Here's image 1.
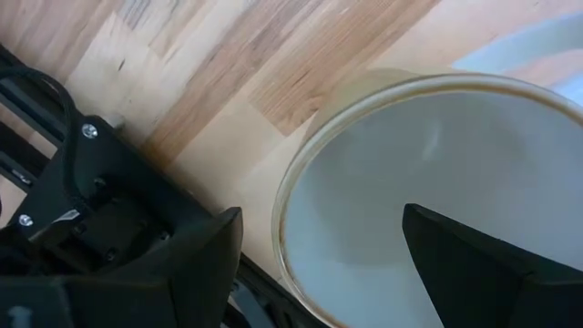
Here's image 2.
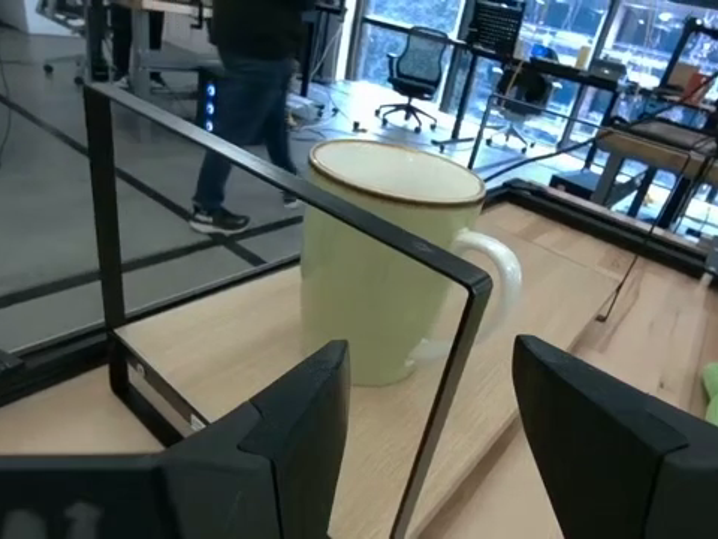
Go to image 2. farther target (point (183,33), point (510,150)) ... point (510,150)
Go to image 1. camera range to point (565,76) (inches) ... 6.6
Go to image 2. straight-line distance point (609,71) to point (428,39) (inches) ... 68.3
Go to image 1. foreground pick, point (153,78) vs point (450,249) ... point (450,249)
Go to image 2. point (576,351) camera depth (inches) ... 17.2
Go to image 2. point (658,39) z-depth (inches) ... 132.8
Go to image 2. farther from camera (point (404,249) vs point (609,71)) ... point (609,71)
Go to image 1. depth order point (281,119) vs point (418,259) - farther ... point (281,119)
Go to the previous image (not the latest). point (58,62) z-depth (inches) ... 7.8
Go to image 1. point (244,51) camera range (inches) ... 7.1
